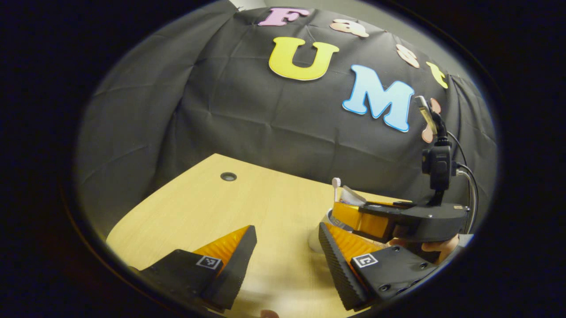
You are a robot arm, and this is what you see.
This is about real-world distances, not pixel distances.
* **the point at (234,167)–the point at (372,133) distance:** 66.3 cm
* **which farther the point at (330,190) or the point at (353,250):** the point at (330,190)
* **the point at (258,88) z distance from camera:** 57.0 cm
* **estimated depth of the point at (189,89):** 57.3 cm
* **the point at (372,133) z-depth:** 58.4 cm
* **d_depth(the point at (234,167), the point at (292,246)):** 28.8 cm
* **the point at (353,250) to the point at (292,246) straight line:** 23.4 cm
